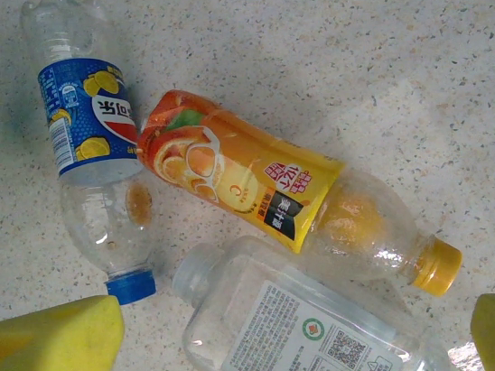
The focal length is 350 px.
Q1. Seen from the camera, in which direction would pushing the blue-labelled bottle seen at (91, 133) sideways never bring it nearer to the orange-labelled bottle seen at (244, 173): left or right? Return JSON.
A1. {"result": "left"}

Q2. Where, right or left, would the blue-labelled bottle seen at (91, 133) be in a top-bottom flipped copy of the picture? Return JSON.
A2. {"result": "left"}

